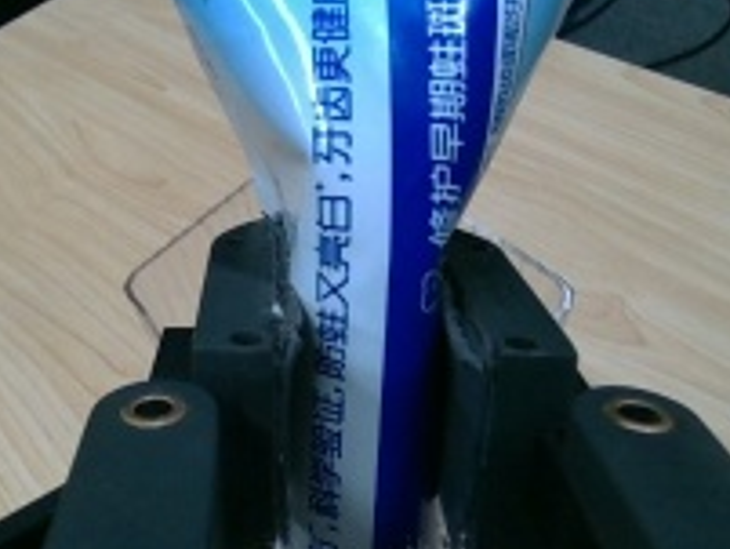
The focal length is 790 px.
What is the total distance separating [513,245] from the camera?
1.269 ft

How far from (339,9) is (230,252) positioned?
3.3 centimetres

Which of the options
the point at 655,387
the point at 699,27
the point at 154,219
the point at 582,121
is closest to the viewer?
the point at 655,387

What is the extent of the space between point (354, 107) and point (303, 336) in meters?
0.025

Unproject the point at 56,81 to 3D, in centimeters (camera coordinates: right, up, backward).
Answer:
(-20.9, 13.0, -51.2)

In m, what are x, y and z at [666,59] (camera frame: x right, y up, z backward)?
(0.547, 0.394, -1.500)

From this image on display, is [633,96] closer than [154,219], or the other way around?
[154,219]

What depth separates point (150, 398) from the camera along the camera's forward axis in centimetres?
7.5

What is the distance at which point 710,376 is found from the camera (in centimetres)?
33.4

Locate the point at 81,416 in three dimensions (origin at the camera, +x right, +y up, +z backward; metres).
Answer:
(-0.126, -0.063, -0.338)

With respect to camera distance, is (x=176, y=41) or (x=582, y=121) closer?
(x=582, y=121)

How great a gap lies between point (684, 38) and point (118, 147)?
1361mm

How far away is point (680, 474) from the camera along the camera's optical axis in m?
0.069

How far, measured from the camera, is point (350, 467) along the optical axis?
0.295 feet

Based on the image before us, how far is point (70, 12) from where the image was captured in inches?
22.45

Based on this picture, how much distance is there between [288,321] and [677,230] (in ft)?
1.116

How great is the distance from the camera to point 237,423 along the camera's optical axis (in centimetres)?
7.9

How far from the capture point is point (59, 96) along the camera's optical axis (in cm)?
50.1

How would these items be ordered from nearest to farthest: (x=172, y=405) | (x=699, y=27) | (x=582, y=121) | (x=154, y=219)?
(x=172, y=405) → (x=154, y=219) → (x=582, y=121) → (x=699, y=27)

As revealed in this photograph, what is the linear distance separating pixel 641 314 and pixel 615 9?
4.698 feet

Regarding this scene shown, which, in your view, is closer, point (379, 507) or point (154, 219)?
point (379, 507)

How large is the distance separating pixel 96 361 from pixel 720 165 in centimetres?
32.2

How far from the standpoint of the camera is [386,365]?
87 millimetres
